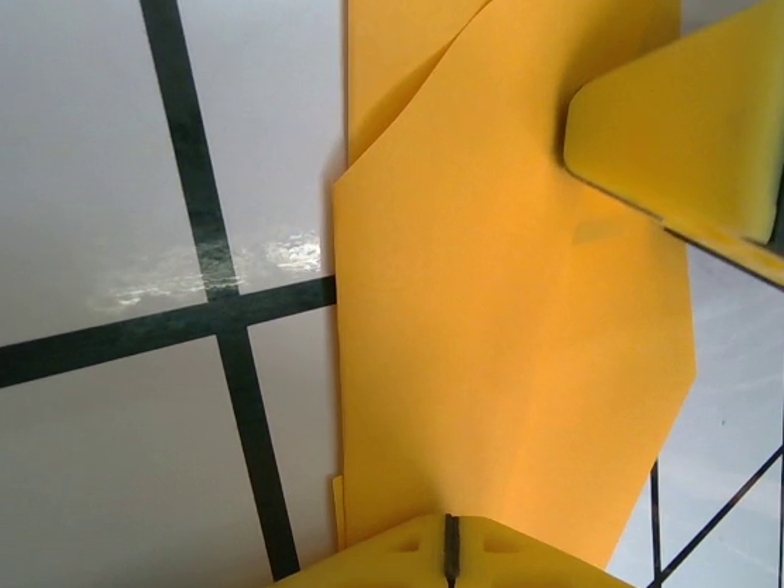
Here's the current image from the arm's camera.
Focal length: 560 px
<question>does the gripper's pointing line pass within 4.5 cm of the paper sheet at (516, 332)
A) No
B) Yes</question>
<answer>B</answer>
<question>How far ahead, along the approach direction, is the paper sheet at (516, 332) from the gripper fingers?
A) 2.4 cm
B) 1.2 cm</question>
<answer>A</answer>
